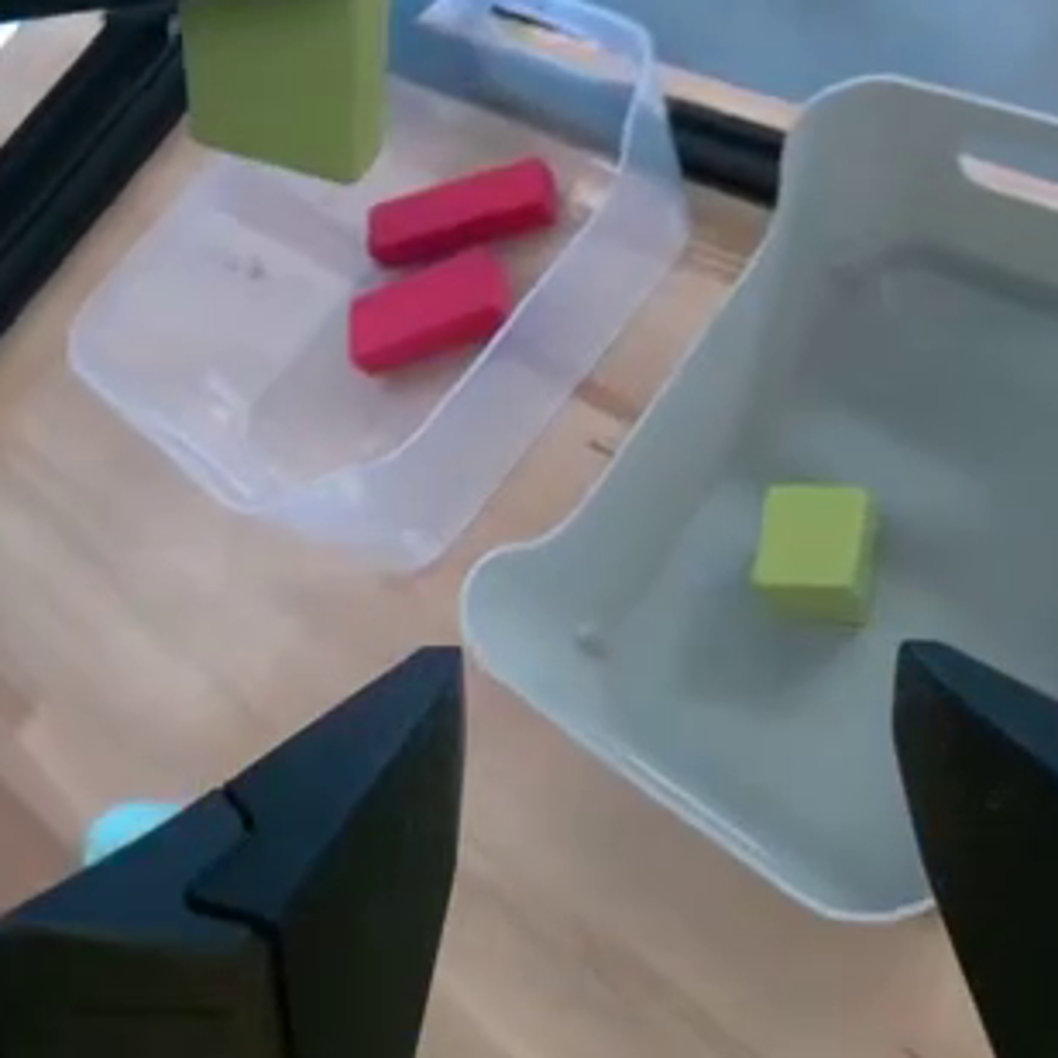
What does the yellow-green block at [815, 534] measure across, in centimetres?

For the yellow-green block at [815, 534], the width is 3.1 centimeters.

